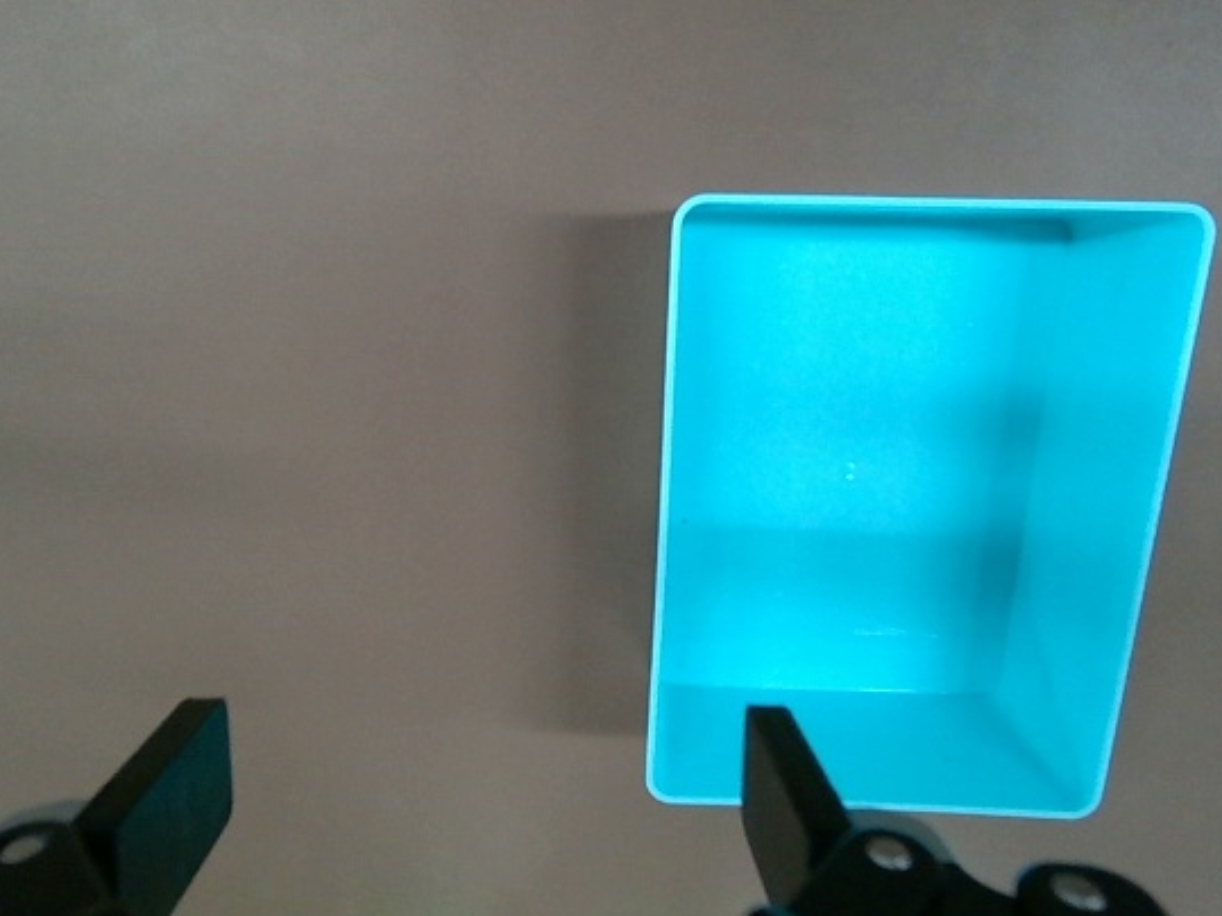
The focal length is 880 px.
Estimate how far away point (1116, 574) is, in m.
0.420
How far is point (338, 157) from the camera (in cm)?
49.9
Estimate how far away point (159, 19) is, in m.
0.486
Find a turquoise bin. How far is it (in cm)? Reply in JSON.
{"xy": [926, 391], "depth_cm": 50.6}
